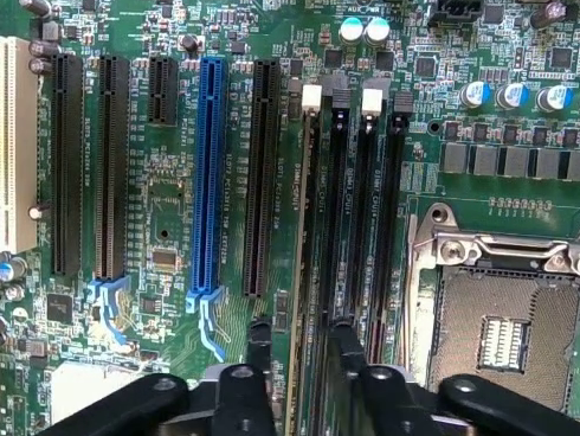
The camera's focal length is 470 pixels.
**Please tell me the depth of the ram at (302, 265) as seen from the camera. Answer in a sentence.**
The camera is 18.4cm from the ram at (302, 265).

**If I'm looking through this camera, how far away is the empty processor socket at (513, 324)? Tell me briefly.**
Depth: 18.1cm.

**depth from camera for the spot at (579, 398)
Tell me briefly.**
Roughly 18.3cm.

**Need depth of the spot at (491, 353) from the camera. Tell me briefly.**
Roughly 18.3cm from the viewpoint.

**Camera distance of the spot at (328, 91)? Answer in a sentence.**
The spot at (328, 91) sits about 17.0cm away.

